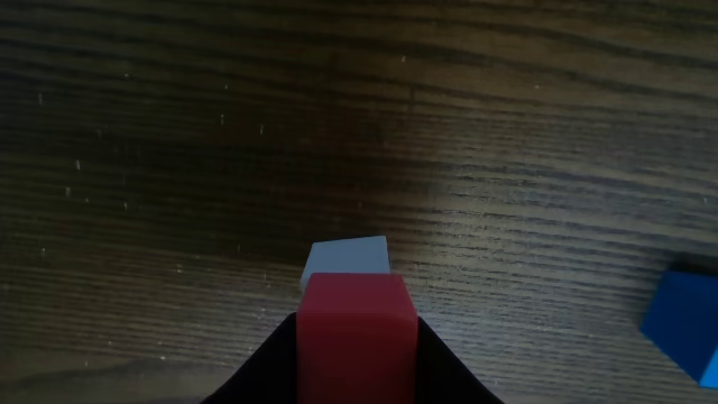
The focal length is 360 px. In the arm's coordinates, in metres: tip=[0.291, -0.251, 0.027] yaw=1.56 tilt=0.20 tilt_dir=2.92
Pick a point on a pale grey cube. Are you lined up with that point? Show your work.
Pale grey cube: at (349, 257)
Where the gripper would land: (351, 337)
Error right in the picture ≈ -0.001 m
Error up in the picture ≈ 0.011 m
Picture right, in the arm's axes = (cos(yaw), sin(yaw)) = (cos(1.56), sin(1.56)) = (0.011, 1.000)
Picture up, in the arm's axes = (-sin(yaw), cos(yaw)) = (-1.000, 0.011)
Move = error right × picture right + error up × picture up = -0.001 × (0.011, 1.000) + 0.011 × (-1.000, 0.011) = (-0.011, -0.001) m
Target = tip + move = (0.291, -0.251) + (-0.011, -0.001) = (0.280, -0.252) m
Distance to move = √((-0.011)² + (-0.001)²) = 0.011 m
Lined up (within 0.02 m)? 0.011 < 0.02, so yes
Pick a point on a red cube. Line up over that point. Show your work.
Red cube: at (358, 330)
Where the gripper would land: (351, 337)
Error right in the picture ≈ 0.002 m
Error up in the picture ≈ 0.013 m
Picture right, in the arm's axes = (cos(yaw), sin(yaw)) = (cos(1.56), sin(1.56)) = (0.011, 1.000)
Picture up, in the arm's axes = (-sin(yaw), cos(yaw)) = (-1.000, 0.011)
Move = error right × picture right + error up × picture up = 0.002 × (0.011, 1.000) + 0.013 × (-1.000, 0.011) = (-0.013, 0.002) m
Target = tip + move = (0.291, -0.251) + (-0.013, 0.002) = (0.278, -0.249) m
Distance to move = √((-0.013)² + 0.002²) = 0.013 m
Lined up already (within 0.02 m)? 0.013 < 0.02, so yes
